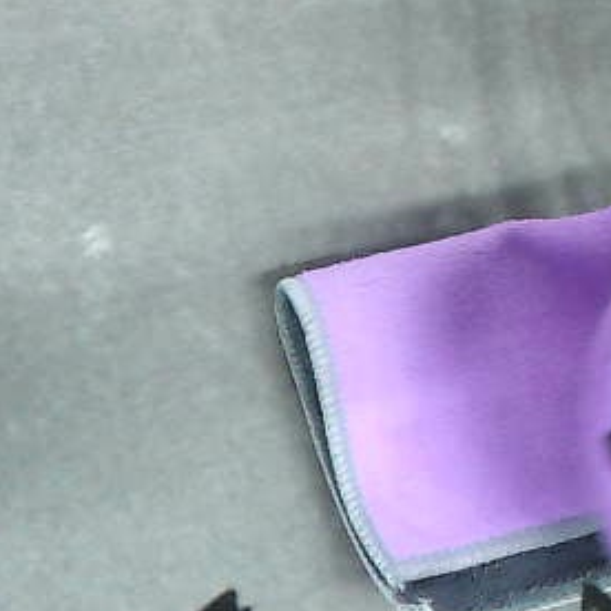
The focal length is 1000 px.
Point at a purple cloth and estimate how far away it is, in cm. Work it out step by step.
Location: (468, 366)
Edge pixels: (504, 225), (580, 534)
Apparent size = sqrt((580 - 504)^2 + (534 - 225)^2) = 318 px
True size ≈ 10.3 cm
Distance from the camera = focal length * true size / apparent size = 1000 * 10.3 / 318 = 32.4 cm
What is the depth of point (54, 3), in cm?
31.7
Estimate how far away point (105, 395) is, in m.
0.30
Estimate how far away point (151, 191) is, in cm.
31.4
